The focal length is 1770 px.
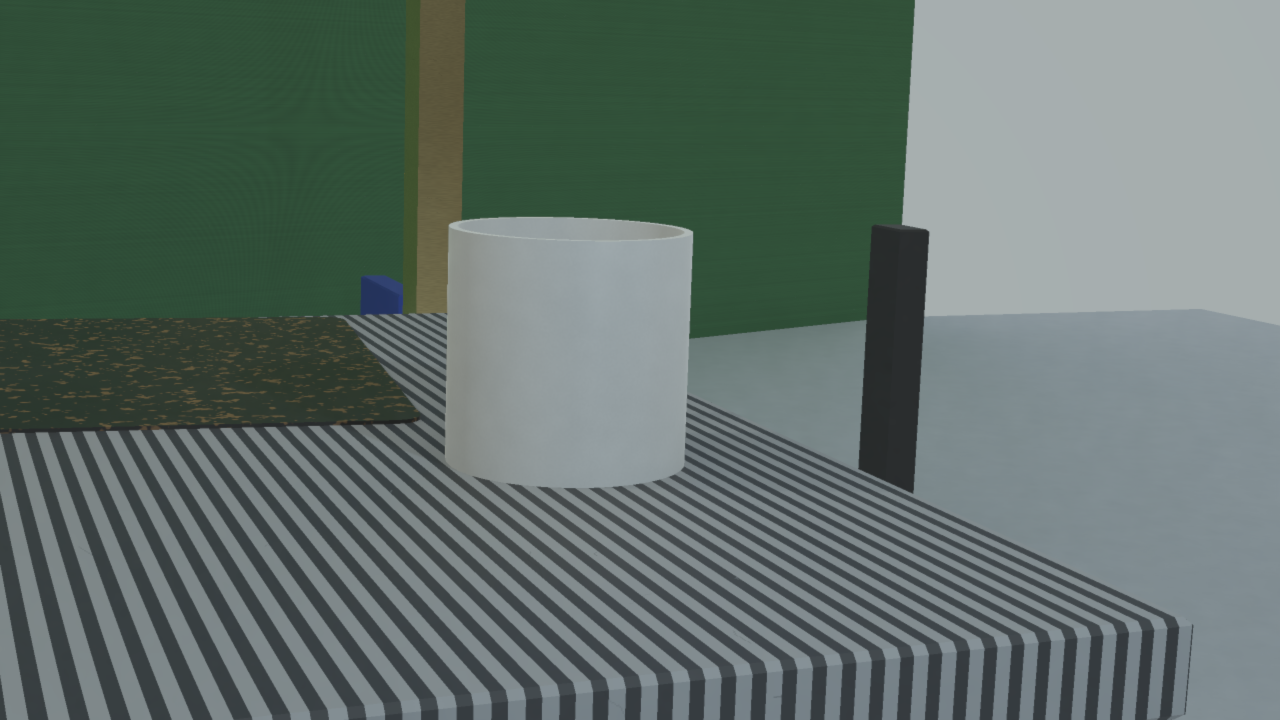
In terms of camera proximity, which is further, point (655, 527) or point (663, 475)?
point (663, 475)

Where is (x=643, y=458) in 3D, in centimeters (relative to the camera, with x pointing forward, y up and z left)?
(59.0, -3.3, -0.1)

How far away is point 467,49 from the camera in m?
4.753

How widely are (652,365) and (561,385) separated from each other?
32 mm

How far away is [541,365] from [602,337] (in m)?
0.022

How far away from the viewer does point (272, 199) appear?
442.8 cm

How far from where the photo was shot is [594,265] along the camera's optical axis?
0.570 meters

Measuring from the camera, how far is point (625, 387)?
0.581 m

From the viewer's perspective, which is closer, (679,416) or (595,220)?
(679,416)

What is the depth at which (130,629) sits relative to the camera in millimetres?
426

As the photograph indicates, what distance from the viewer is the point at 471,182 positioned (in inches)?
190.02

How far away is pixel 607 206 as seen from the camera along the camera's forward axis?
516.3 cm

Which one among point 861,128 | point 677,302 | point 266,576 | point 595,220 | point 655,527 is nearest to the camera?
point 266,576

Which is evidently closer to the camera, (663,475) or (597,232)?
(663,475)

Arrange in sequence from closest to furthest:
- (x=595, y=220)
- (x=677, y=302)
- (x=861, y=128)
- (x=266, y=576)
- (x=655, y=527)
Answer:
(x=266, y=576), (x=655, y=527), (x=677, y=302), (x=595, y=220), (x=861, y=128)

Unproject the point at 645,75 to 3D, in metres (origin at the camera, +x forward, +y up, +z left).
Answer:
(5.186, 0.835, -0.016)

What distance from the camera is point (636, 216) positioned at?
524.3 centimetres

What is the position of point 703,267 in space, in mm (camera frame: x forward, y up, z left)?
(5457, 286, -196)

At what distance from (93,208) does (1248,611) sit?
2699 mm

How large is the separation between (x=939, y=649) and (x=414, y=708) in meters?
0.133

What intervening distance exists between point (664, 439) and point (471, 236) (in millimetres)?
94

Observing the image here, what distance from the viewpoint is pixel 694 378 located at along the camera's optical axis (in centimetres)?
477.8

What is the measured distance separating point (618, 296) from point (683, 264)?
32 mm
